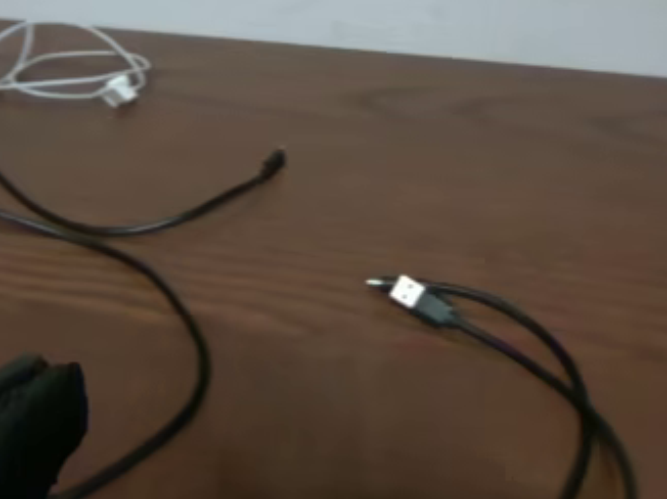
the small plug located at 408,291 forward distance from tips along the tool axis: 19.8 cm
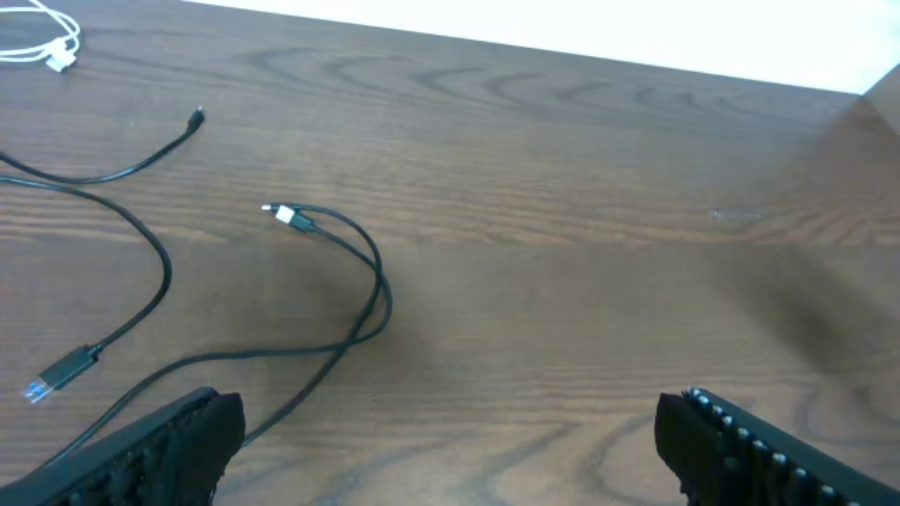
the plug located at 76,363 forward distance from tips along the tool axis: 17.3 cm
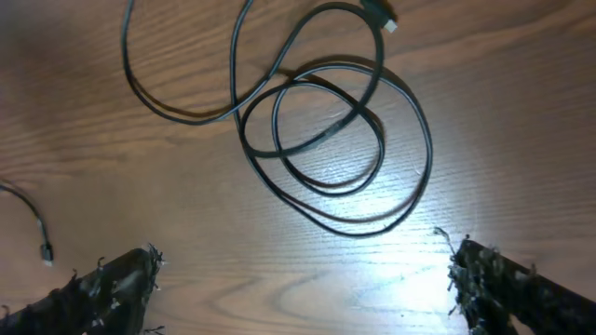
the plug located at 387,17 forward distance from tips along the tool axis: 17.5 cm
